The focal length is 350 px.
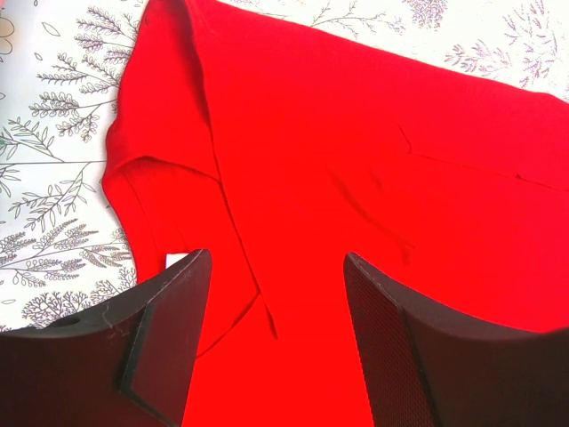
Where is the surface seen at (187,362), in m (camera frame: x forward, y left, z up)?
(0.115, 0.030, -0.048)

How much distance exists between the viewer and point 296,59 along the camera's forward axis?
25.9 centimetres

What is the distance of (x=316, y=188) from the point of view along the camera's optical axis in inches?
10.80

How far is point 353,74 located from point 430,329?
0.842ft

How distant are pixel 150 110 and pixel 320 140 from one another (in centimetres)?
12.6

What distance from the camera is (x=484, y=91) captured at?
349mm

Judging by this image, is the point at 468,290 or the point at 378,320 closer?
the point at 378,320

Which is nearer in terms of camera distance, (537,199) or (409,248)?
(409,248)

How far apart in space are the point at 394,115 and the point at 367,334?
0.242 meters

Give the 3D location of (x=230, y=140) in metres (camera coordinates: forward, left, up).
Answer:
(0.242, 0.033, 0.053)

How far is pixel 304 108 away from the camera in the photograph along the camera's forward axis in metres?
0.265

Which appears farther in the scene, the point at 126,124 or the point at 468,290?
the point at 468,290

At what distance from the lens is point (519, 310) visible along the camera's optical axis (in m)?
0.402

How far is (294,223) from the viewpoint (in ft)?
0.880

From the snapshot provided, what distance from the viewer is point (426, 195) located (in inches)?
12.78

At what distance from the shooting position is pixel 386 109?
298mm

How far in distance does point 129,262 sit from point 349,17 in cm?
25.5
